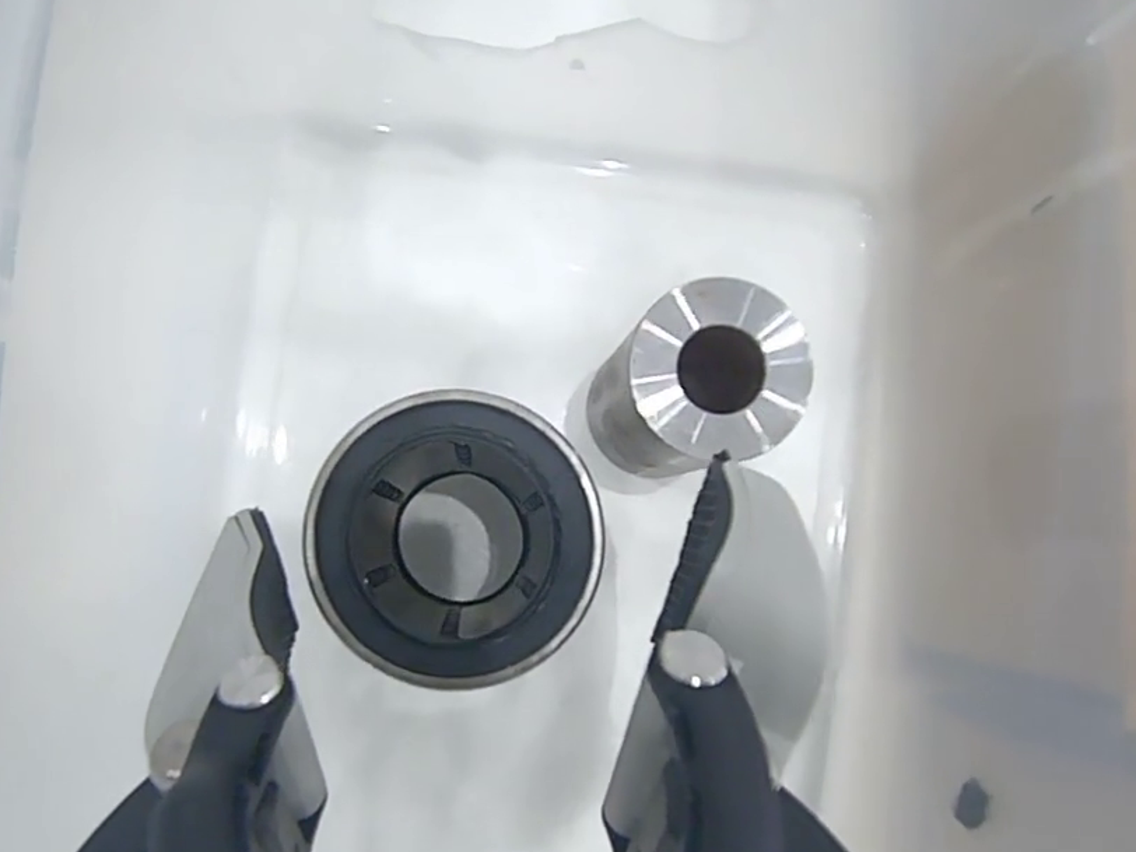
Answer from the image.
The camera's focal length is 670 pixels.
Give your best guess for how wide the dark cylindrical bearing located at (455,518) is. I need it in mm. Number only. 50
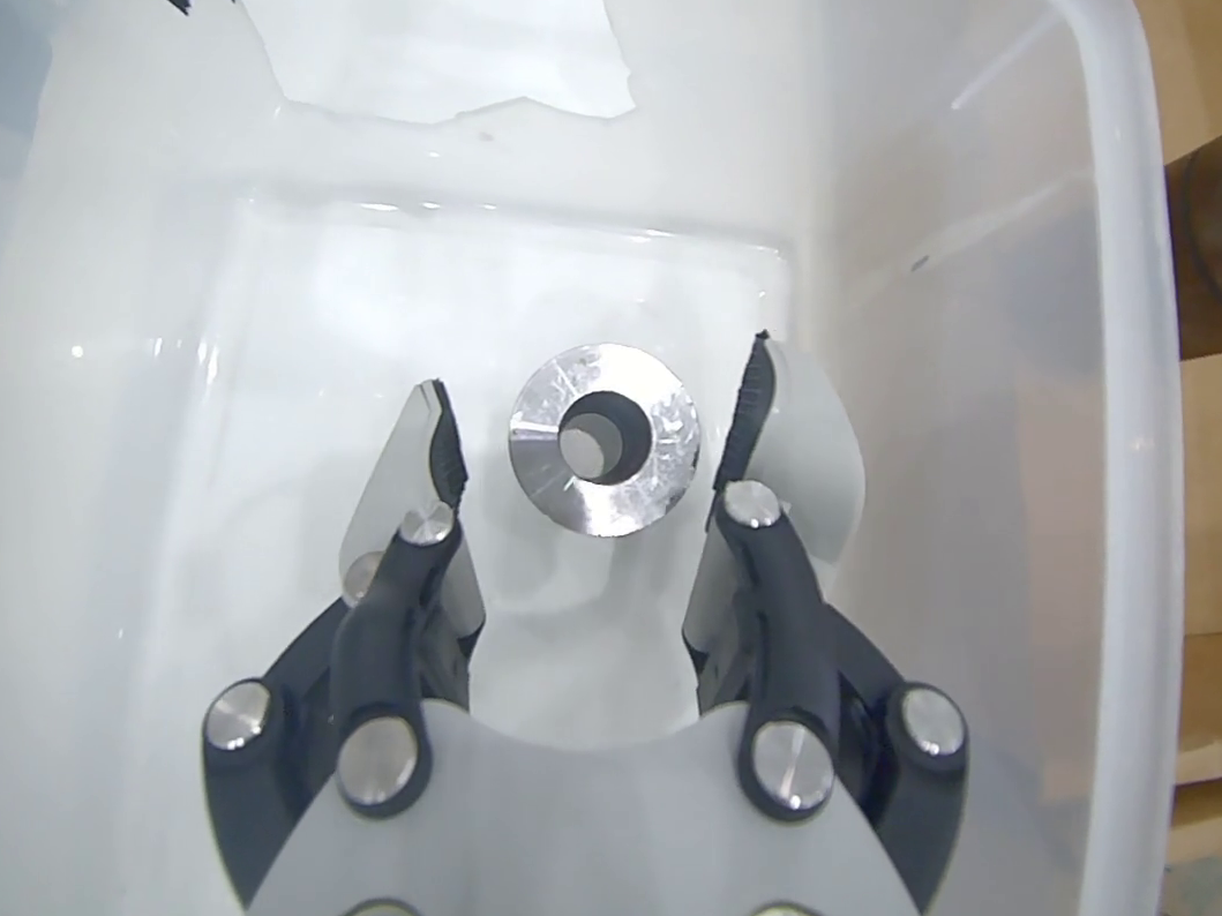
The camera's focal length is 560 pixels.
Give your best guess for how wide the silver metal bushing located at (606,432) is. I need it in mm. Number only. 38
